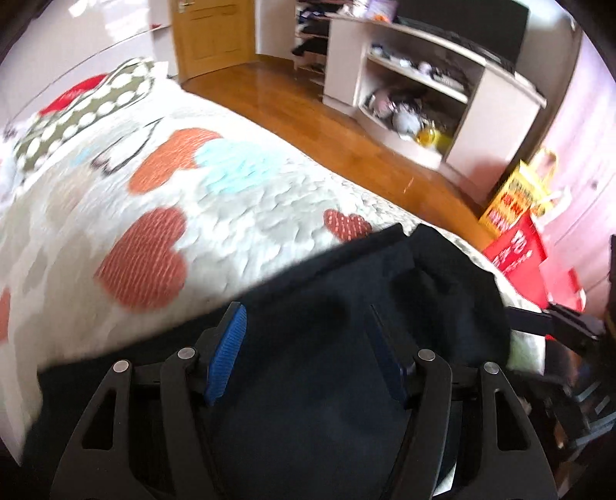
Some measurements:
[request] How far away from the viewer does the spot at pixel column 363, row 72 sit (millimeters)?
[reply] 1035 mm
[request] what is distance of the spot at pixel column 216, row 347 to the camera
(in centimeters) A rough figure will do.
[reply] 8 cm
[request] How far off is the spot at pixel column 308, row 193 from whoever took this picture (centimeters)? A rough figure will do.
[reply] 20 cm
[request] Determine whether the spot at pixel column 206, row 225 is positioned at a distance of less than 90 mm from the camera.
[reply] no
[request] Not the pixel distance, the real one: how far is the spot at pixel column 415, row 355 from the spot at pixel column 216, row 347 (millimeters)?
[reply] 72 mm
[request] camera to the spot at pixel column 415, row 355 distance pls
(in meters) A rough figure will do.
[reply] 0.07 m
